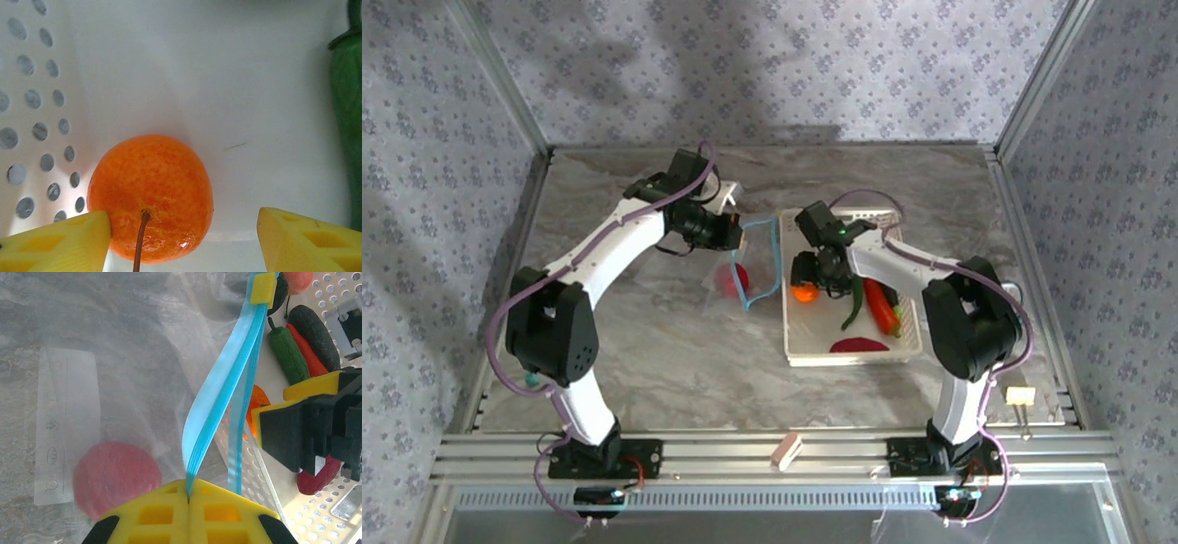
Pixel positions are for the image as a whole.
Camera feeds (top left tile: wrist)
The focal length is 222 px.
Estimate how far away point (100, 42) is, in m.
0.126
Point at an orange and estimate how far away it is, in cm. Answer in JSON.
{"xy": [150, 192], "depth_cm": 9.4}
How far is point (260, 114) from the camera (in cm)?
11.8
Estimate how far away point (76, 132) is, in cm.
11.8
